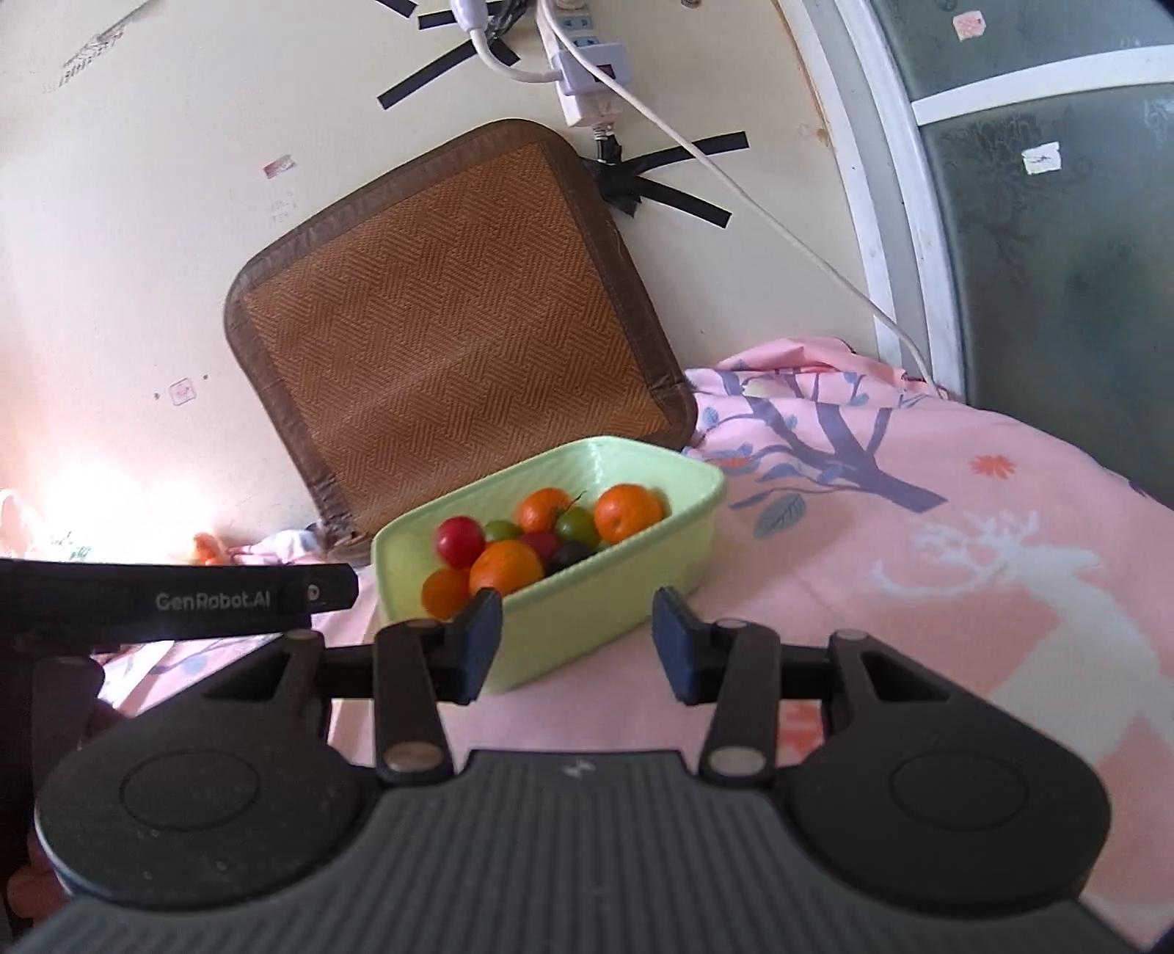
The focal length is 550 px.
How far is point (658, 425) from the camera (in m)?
0.475
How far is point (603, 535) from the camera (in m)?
0.309
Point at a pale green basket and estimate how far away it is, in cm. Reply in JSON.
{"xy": [577, 610], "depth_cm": 22.3}
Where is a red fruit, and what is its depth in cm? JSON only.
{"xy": [458, 538], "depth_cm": 29.2}
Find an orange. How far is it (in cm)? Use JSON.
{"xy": [629, 508], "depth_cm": 30.1}
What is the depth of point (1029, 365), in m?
0.346
